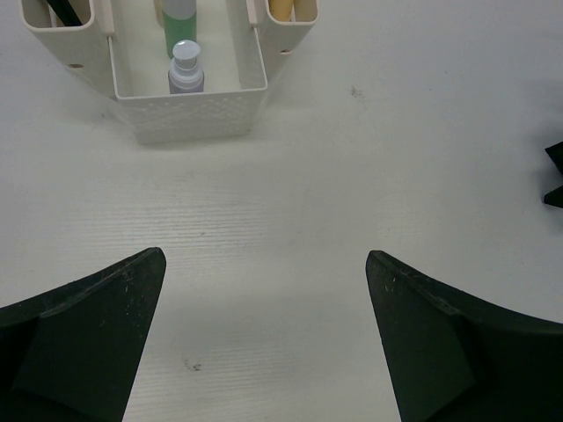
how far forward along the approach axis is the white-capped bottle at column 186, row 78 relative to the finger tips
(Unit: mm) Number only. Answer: 183
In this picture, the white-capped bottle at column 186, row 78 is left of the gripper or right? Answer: left
